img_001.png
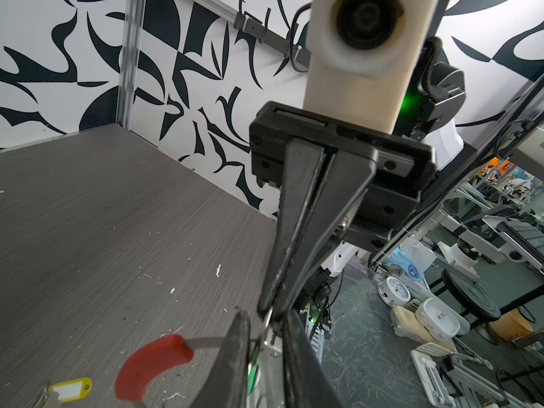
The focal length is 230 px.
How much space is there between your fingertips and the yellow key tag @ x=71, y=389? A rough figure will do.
About 0.38 m.
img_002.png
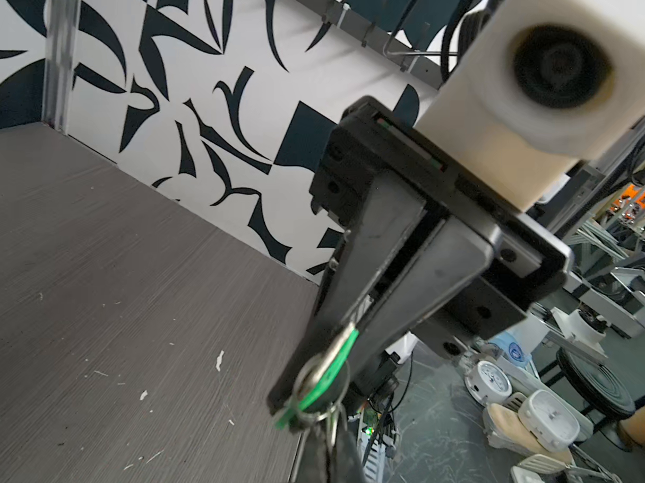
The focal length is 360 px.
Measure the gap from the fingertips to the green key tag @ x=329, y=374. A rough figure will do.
Close to 0.02 m.
